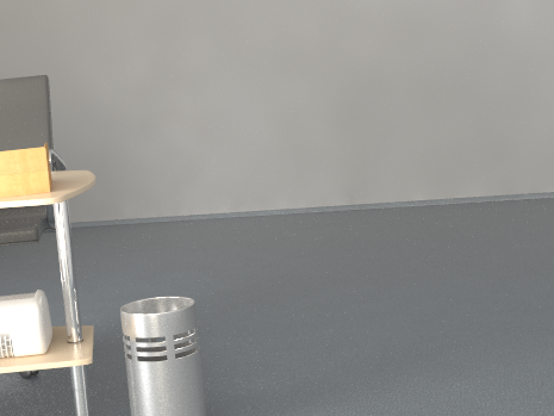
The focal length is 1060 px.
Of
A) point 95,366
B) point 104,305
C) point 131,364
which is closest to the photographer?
point 131,364

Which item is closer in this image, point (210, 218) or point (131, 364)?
point (131, 364)

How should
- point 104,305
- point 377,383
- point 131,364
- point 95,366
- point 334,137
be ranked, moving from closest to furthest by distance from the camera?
point 131,364
point 377,383
point 95,366
point 104,305
point 334,137

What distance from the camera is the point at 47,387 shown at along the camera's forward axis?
3524 mm

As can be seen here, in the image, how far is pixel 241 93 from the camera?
23.1ft

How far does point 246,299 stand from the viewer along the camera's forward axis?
4.61 meters

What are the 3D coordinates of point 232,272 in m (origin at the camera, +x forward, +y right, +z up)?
(5.24, -0.22, -0.31)

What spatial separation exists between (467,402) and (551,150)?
13.0 ft

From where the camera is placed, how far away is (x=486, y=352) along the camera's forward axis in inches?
140

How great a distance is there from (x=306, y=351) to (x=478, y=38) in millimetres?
3571

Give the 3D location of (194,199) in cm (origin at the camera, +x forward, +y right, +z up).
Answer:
(720, -56, 6)

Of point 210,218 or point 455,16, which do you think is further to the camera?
point 210,218

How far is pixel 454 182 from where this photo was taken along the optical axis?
22.6 feet

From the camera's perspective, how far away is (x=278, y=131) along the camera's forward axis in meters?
7.03

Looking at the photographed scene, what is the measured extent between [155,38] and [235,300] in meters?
2.98

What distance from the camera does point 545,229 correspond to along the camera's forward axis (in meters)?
5.70

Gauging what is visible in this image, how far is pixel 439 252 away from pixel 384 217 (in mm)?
1262

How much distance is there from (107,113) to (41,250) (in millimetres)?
1236

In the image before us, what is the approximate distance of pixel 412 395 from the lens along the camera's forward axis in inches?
125

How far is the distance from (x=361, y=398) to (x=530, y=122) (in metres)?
3.97

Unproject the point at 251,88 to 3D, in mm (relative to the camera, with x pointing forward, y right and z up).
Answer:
(7016, -165, 792)

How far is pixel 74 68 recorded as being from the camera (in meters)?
7.20
